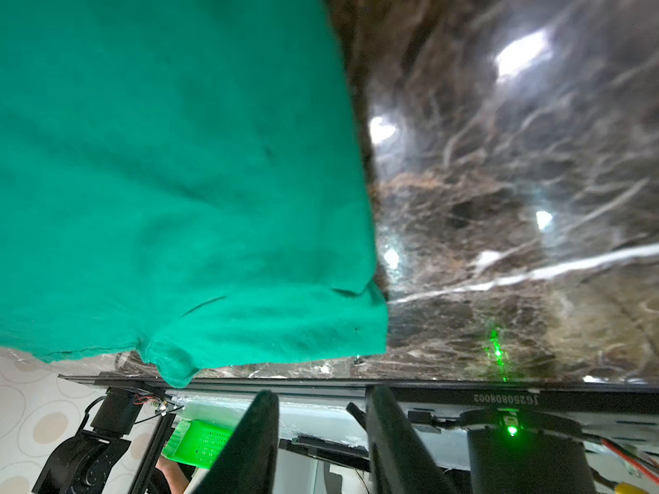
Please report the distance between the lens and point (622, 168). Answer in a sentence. Point (622, 168) sits about 6.1 cm away.
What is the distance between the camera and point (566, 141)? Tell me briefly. Roughly 5.8 cm from the viewpoint.
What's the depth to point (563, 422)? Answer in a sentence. The camera is 14.3 cm from point (563, 422).
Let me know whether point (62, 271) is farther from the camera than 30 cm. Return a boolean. False
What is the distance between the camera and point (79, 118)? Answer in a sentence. I'd say 6.2 cm.
